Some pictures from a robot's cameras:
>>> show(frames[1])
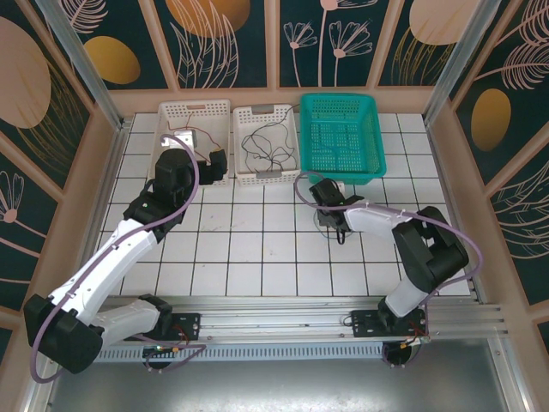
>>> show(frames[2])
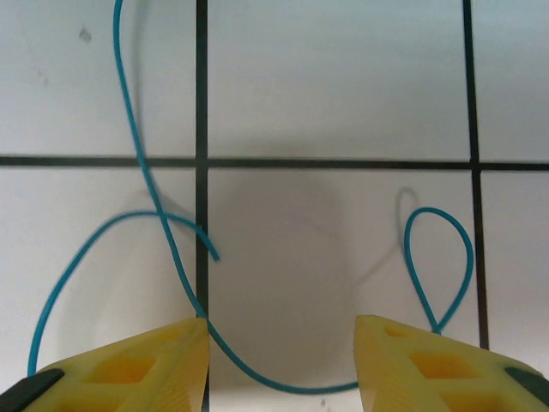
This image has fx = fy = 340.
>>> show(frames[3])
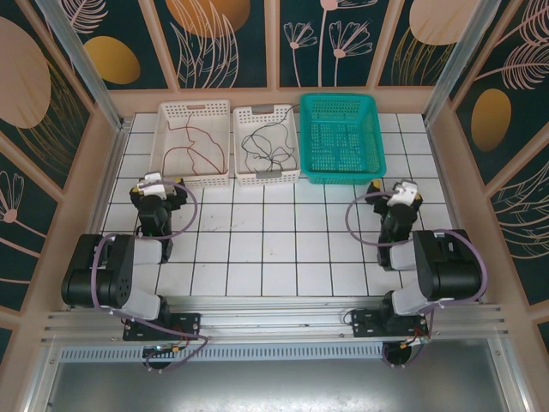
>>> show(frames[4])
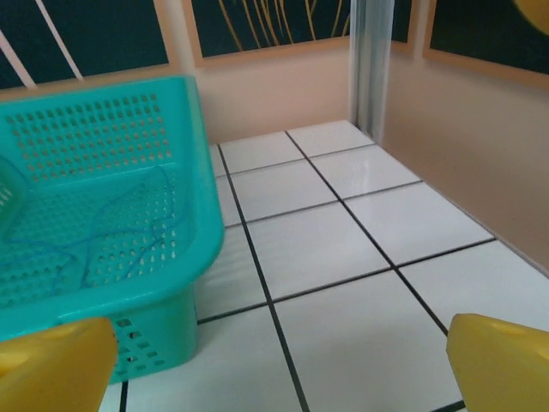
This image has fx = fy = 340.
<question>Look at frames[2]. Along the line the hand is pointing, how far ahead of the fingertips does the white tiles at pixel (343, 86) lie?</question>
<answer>0.059 meters more.</answer>
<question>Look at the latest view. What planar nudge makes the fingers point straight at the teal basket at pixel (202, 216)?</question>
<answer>Needs 0.035 meters left and 0.000 meters up to point at the teal basket at pixel (202, 216).</answer>
